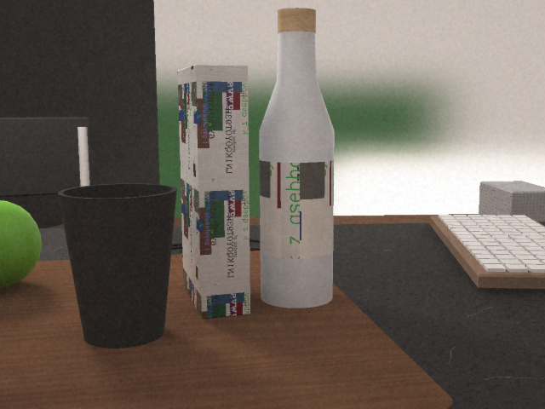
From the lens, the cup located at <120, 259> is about 41.4 cm away.
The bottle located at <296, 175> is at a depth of 49.4 cm.
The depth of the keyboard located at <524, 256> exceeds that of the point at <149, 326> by 17.3 cm.
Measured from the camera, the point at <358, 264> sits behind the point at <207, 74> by 19.1 cm.
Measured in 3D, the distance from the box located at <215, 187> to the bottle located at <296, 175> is 6.5 cm.
